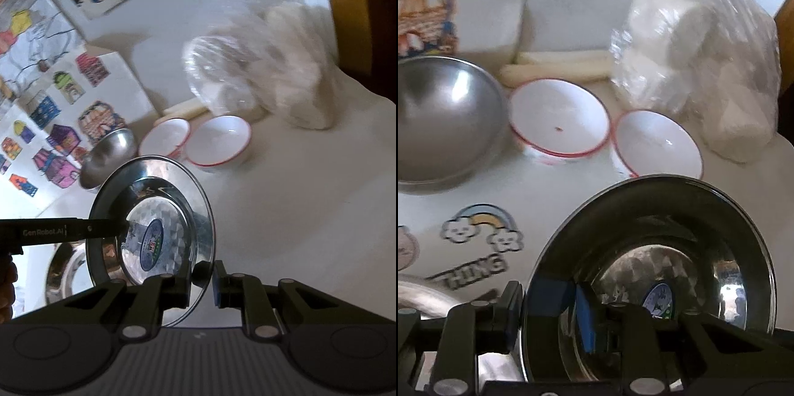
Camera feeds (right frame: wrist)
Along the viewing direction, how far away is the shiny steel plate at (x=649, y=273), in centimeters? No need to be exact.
18 centimeters
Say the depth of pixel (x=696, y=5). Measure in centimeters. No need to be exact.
24 centimeters
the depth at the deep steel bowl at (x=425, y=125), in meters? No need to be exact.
0.23 meters
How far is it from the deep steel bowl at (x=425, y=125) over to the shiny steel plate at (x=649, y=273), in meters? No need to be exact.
0.19 meters
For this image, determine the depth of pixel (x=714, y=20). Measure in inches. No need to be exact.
10 inches
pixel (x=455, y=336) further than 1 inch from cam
yes
